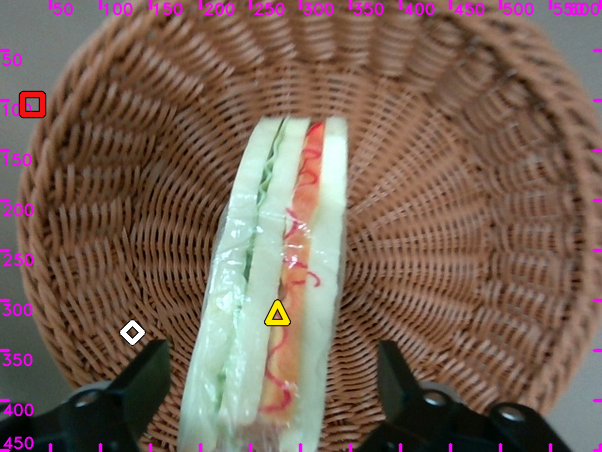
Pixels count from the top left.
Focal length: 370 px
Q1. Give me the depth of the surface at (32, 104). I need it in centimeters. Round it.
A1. 22 cm.

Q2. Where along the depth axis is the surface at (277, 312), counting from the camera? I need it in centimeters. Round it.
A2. 13 cm.

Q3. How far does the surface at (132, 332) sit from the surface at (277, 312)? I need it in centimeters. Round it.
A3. 14 cm.

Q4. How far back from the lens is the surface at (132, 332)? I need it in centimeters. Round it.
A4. 23 cm.

